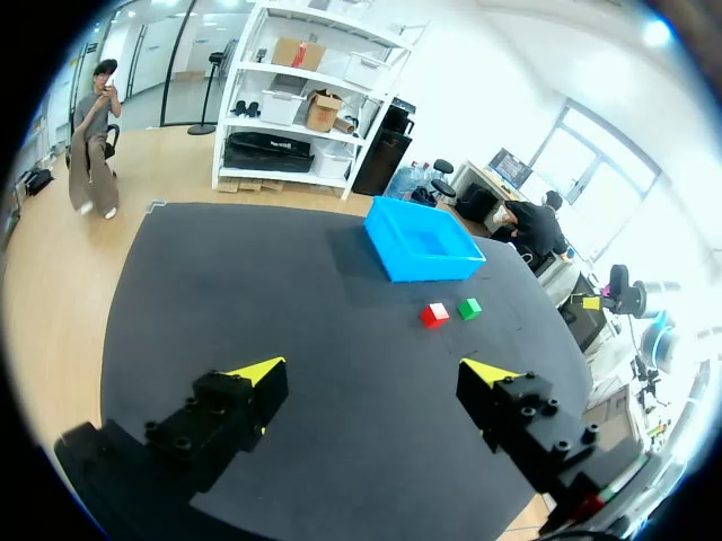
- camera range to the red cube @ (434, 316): 0.36 metres
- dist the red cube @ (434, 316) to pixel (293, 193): 1.69 metres
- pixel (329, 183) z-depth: 1.80 metres
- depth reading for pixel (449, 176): 2.61 metres
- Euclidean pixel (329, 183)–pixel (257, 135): 0.73 metres
